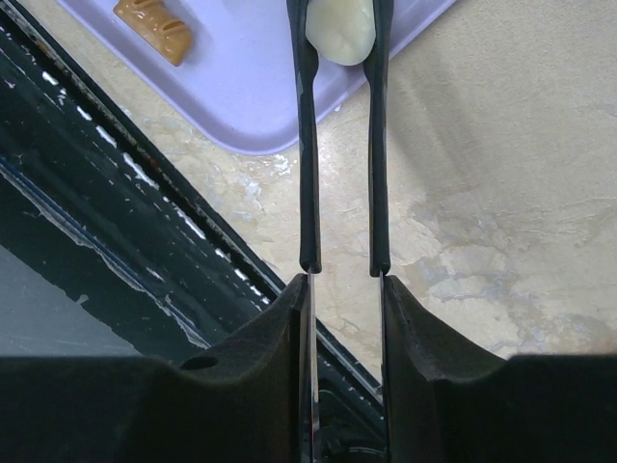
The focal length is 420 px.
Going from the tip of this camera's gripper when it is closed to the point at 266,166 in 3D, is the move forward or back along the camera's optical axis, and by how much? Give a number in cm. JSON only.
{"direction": "forward", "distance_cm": 9.2}

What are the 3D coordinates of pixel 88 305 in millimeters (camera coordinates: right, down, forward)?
(-151, 51, 303)

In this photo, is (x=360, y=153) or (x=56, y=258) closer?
(x=360, y=153)

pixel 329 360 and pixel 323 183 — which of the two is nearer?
pixel 323 183

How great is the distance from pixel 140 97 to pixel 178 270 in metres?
0.110

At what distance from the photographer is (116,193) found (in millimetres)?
257

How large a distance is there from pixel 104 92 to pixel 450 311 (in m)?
0.248

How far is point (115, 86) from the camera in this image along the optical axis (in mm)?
227

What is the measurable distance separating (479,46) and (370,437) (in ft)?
1.026

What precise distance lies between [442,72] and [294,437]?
18.0cm

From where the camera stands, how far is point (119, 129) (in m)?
0.239

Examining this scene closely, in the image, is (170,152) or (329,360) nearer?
(170,152)

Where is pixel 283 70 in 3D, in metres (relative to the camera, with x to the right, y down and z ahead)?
(-0.012, -0.078, 0.208)

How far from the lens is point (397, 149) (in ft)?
0.743

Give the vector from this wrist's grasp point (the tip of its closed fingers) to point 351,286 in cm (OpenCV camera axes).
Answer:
(1.5, 2.0, 13.4)

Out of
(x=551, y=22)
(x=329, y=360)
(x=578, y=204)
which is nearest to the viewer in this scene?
(x=551, y=22)

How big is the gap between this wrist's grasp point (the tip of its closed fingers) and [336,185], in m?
0.103

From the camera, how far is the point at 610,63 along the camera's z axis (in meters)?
0.189

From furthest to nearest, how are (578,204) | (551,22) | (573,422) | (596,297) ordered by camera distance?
(596,297)
(578,204)
(551,22)
(573,422)

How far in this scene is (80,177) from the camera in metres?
0.253

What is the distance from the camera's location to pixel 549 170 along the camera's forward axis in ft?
0.727

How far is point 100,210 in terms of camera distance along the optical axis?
0.865ft

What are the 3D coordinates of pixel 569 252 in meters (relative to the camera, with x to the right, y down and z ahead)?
(0.165, 0.013, 0.248)

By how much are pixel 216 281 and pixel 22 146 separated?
0.130m

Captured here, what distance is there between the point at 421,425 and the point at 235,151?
188 mm

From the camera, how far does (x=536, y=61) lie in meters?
0.193

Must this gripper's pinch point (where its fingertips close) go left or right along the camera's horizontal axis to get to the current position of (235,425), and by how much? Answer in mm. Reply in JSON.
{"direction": "left", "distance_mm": 23}
